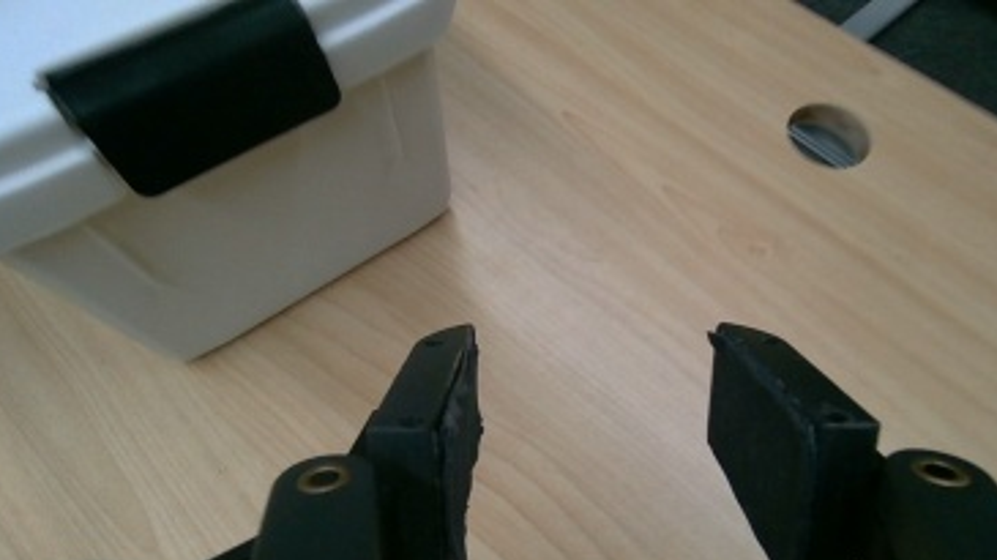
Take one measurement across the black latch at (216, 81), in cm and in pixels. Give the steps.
Real size ≈ 6.5 cm
Edges: (91, 139), (315, 37)
Size in pixels = sqrt((315 - 91)^2 + (139 - 37)^2) = 246 px
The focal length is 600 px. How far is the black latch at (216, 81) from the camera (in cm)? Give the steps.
Depth = focal length * real size / size in pixels = 600 * 6.5 / 246 = 15.9 cm
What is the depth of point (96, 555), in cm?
24.1
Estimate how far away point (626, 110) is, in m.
0.35
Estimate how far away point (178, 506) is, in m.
0.25
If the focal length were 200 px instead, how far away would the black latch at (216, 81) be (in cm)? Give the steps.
Depth = focal length * real size / size in pixels = 200 * 6.5 / 246 = 5.3 cm
